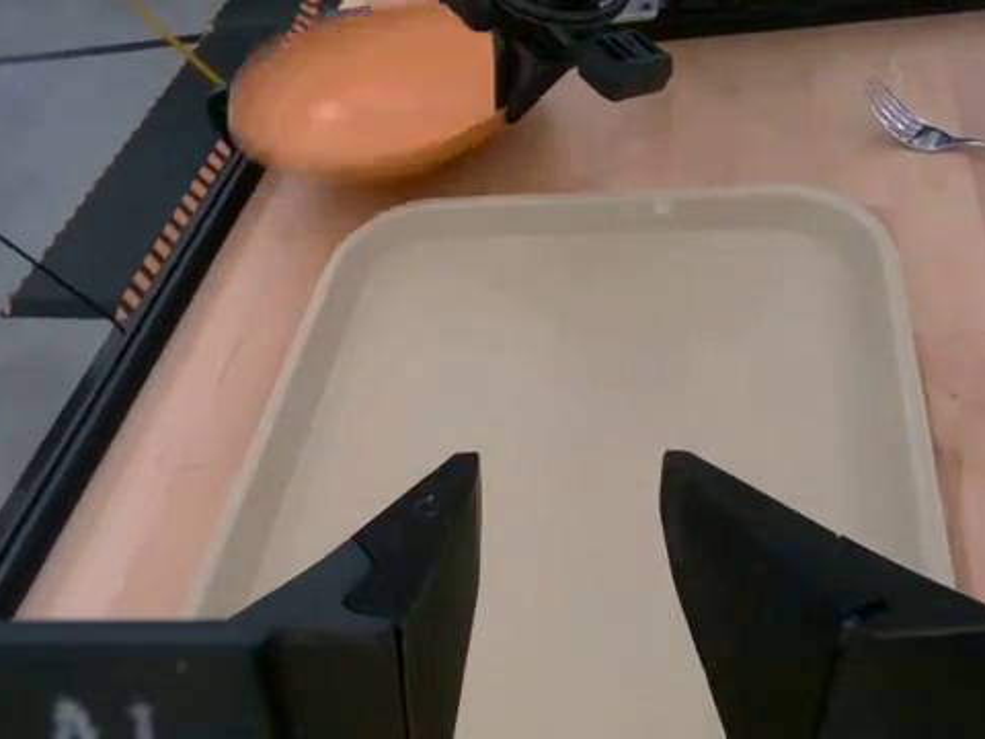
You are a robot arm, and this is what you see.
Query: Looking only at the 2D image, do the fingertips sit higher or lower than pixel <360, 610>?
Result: Higher
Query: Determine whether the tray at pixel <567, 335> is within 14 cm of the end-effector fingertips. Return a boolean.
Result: False
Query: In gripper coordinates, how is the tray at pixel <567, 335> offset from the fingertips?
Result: Right: 2.4 cm, then down: 6.2 cm, then forward: 30.4 cm
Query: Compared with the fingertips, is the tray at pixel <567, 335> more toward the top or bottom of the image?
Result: Top
